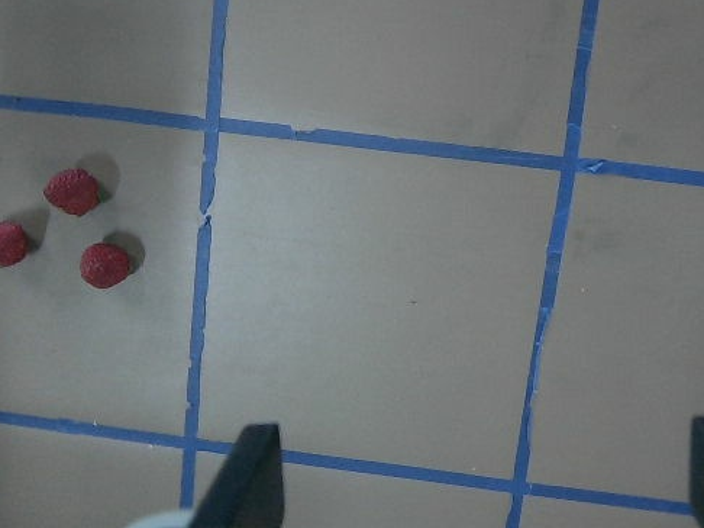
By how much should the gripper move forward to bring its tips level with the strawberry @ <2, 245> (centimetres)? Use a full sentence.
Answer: Along where the gripper points, the separation between its tips and the strawberry @ <2, 245> is 29.0 cm.
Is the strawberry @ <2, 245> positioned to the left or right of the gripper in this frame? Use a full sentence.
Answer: Relative to the end effector, the strawberry @ <2, 245> falls on the left.
